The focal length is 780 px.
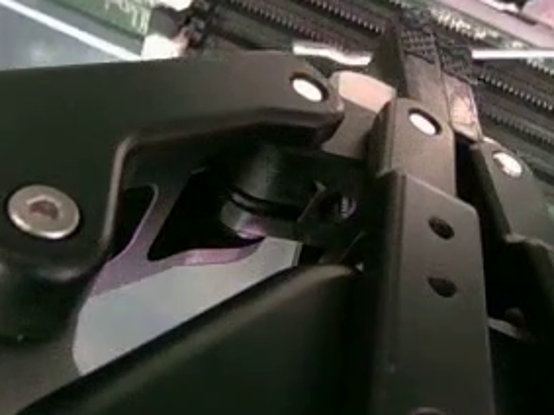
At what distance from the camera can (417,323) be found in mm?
75

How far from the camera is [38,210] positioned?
0.07 m

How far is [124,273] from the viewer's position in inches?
3.93

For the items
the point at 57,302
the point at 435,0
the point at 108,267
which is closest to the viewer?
the point at 57,302

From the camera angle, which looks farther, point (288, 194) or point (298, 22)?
point (298, 22)

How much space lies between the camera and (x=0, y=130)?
0.262ft

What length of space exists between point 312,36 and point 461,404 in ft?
0.49

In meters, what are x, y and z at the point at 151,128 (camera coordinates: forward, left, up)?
(0.090, 0.014, 0.009)

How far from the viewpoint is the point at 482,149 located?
0.12 m

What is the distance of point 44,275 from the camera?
2.74 inches

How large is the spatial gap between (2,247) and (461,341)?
0.139 feet

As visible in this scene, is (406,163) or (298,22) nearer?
(406,163)

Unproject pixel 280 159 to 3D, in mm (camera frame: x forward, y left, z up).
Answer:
(108, -1, 7)

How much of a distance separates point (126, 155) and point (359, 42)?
0.13 meters

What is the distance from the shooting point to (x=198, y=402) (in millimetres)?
68

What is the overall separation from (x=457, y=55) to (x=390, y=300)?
0.274 ft

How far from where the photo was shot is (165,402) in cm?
6.7

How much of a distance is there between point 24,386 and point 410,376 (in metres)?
0.03

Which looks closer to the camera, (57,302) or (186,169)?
(57,302)

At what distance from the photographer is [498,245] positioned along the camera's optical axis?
0.10 m

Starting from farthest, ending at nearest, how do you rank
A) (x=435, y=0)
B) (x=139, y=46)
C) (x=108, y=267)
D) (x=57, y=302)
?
(x=139, y=46) > (x=435, y=0) > (x=108, y=267) > (x=57, y=302)

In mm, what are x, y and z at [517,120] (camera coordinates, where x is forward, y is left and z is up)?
(204, -65, 23)
